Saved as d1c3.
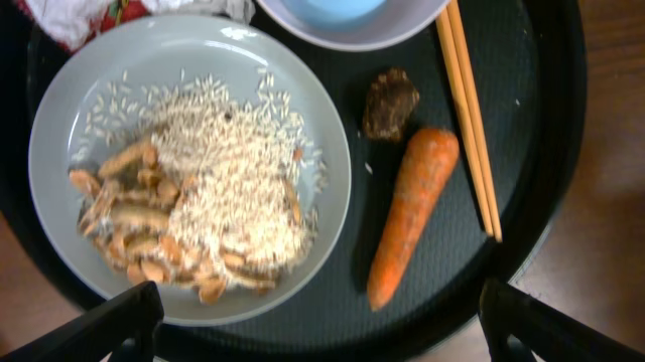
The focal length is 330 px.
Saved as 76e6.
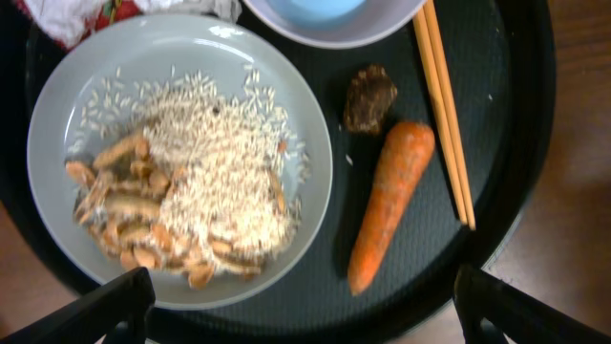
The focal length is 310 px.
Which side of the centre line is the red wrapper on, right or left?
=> left
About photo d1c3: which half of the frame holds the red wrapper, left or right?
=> left
